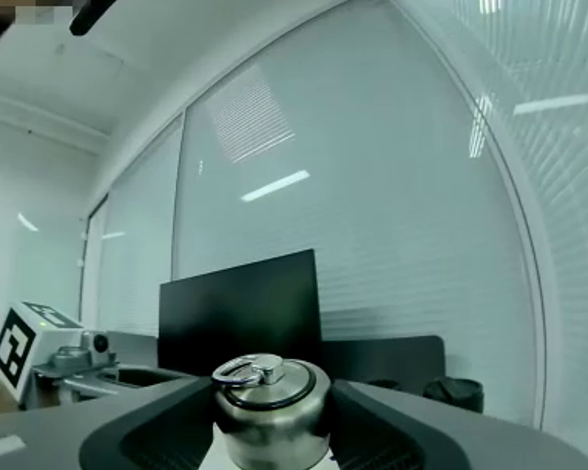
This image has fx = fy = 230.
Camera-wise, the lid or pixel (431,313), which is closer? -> The lid
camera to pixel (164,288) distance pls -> 739 millimetres
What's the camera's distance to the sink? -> I can't see the sink here.
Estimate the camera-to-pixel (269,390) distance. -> 86 millimetres
